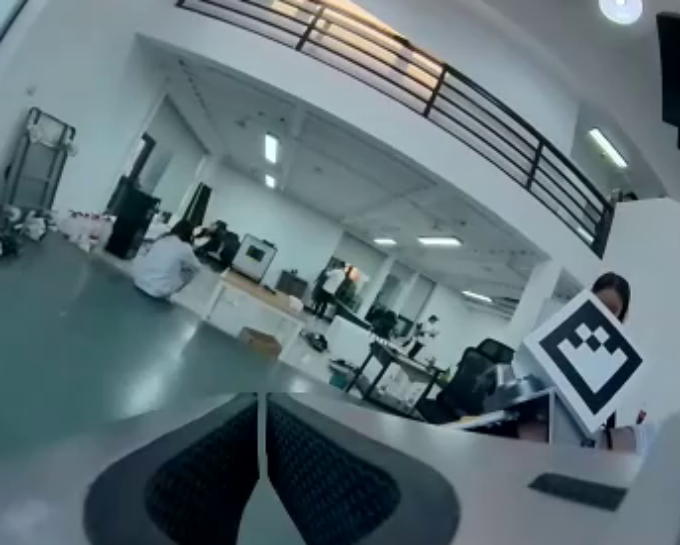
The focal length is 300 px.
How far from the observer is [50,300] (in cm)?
127.0

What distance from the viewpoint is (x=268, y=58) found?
2.435 metres

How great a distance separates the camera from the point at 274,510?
106.9 cm

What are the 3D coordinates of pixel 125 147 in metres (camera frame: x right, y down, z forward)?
(-2.740, -1.664, 3.056)

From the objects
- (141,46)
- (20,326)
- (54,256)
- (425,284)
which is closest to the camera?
(20,326)

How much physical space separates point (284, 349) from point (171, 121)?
14.232 ft

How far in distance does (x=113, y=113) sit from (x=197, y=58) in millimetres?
1199

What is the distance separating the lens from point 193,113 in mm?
4577

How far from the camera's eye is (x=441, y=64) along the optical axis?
3.006m

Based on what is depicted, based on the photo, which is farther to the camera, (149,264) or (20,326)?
(149,264)

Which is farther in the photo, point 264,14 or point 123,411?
point 264,14

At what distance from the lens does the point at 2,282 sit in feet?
3.409

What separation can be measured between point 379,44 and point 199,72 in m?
2.351

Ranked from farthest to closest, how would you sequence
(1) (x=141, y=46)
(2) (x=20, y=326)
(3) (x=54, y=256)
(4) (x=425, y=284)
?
(4) (x=425, y=284) → (1) (x=141, y=46) → (3) (x=54, y=256) → (2) (x=20, y=326)

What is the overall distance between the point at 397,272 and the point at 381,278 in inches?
21.68

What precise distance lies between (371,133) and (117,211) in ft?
12.601

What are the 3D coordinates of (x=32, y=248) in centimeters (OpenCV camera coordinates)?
(-240.7, -15.0, 158.2)

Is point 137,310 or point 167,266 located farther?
point 167,266

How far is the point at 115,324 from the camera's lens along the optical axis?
158.9cm

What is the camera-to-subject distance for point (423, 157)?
114.46 inches

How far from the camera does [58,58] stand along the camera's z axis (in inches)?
53.89

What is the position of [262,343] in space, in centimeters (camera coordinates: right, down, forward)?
(-77.1, 75.0, 299.8)

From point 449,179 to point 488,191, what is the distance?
49.8cm
